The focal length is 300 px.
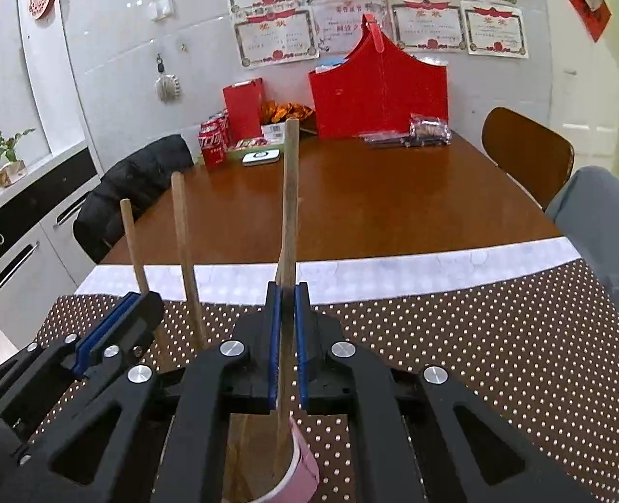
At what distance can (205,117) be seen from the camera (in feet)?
3.244

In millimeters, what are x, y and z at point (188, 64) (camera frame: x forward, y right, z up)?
(858, -434, 673)

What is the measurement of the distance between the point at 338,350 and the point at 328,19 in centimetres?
102.6

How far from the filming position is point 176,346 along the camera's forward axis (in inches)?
12.14

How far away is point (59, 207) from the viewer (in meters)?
0.907

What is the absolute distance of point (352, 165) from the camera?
0.653m

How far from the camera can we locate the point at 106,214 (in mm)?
581

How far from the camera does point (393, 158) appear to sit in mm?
657

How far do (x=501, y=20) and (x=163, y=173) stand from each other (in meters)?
1.284

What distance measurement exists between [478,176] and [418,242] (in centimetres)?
27.3

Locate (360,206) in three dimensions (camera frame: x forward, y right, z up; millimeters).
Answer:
(504, 89, 76)

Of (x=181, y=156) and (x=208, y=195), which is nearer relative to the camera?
(x=208, y=195)

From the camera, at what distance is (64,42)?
2.378 feet

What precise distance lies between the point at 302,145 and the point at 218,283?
55.3 centimetres

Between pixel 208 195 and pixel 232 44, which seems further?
pixel 232 44

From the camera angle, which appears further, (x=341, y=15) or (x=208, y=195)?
(x=341, y=15)

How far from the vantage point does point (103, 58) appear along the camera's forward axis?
2.681ft

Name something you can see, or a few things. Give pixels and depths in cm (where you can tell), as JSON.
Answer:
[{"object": "pink cup", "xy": [298, 479]}, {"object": "brown chair", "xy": [527, 156], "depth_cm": 60.4}]
